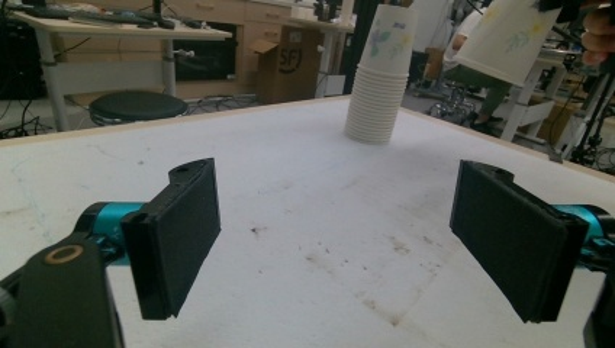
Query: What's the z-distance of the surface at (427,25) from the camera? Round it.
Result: The camera is 3.54 m from the surface at (427,25).
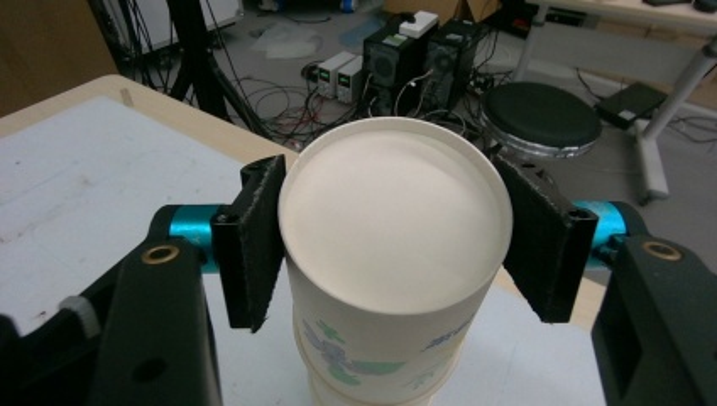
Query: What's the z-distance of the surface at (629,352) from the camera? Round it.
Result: The camera is 0.07 m from the surface at (629,352).
